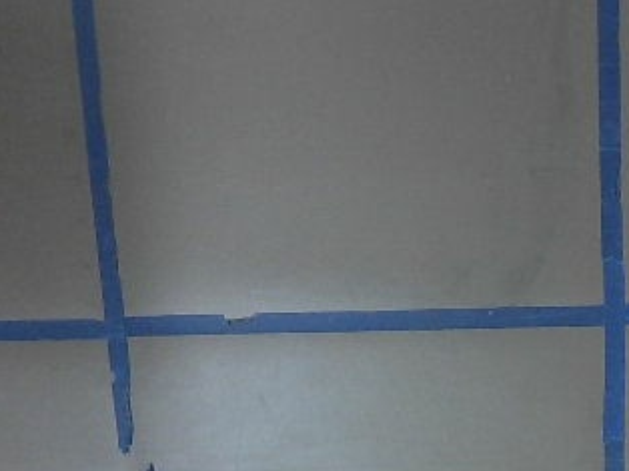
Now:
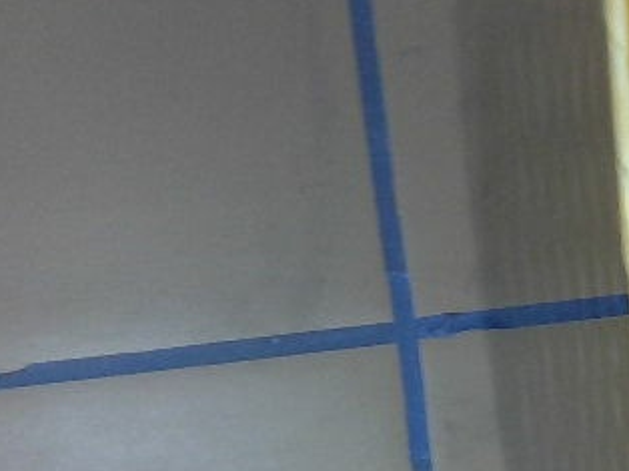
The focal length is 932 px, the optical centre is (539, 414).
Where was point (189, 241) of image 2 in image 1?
[423, 213]
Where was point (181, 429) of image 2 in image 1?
[391, 390]
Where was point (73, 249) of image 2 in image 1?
[315, 211]
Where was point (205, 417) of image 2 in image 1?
[415, 380]
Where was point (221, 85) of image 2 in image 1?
[472, 69]
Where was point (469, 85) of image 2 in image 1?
out of view
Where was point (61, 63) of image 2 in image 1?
[328, 38]
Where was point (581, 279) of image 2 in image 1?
out of view
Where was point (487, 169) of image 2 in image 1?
out of view
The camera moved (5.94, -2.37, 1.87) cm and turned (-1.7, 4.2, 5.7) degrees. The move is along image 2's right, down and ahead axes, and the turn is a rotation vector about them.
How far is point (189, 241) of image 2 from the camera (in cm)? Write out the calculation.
Match in image 1: (423, 213)
Lens distortion: small
Corrected for the turn = (423, 213) rotated by (1.7, -4.2, -5.7) degrees = (331, 197)
Parallax in x = 331 - 189 = 142 px
Pixels from centre = 331 - 539 = -208 px
Depth = (focal length · move right - pixels from centre · move ahead) / parallax = (932 · 5.94 - (-208) · 1.87) / 142 = (5536.08 - (-388.96)) / 142 = 5925.04 / 142 = 41.7 cm
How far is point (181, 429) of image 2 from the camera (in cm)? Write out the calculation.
Match in image 1: (391, 390)
Lens distortion: small
Corrected for the turn = (391, 390) rotated by (1.7, -4.2, -5.7) degrees = (317, 380)
Parallax in x = 317 - 181 = 136 px
Pixels from centre = 317 - 539 = -222 px
Depth = (focal length · move right - pixels from centre · move ahead) / parallax = (932 · 5.94 - (-222) · 1.87) / 136 = (5536.08 - (-415.14)) / 136 = 5951.22 / 136 = 43.8 cm
